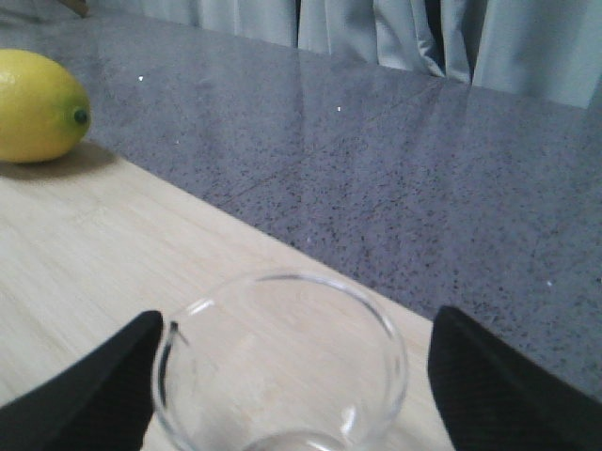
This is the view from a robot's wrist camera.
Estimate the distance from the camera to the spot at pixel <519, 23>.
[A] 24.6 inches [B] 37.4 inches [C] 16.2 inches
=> C
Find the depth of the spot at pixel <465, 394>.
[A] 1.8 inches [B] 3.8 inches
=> B
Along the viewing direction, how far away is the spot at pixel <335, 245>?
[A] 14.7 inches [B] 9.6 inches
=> B
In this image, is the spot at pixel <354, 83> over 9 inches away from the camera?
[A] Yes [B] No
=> A
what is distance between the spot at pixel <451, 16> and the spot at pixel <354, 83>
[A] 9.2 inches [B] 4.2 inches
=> B
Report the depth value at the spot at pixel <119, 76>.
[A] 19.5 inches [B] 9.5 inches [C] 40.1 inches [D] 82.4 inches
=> A
